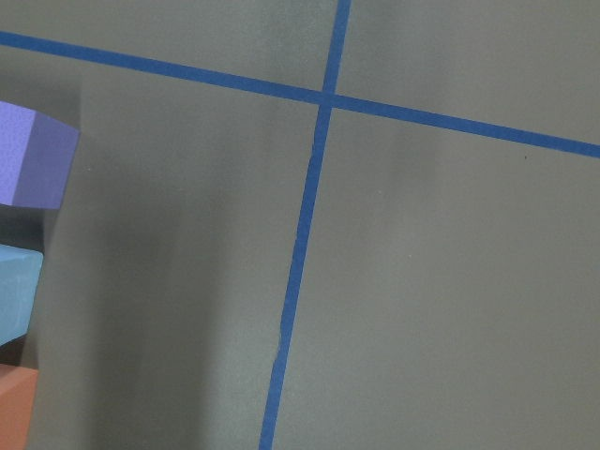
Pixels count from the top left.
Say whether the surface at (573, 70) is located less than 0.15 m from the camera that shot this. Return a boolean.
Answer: false
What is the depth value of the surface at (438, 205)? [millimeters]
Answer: 344 mm
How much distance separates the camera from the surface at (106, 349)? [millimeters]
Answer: 329 mm
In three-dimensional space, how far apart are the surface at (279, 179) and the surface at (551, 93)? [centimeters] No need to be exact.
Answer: 23 cm
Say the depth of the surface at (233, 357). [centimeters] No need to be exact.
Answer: 34 cm
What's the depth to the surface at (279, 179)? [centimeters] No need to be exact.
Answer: 34 cm
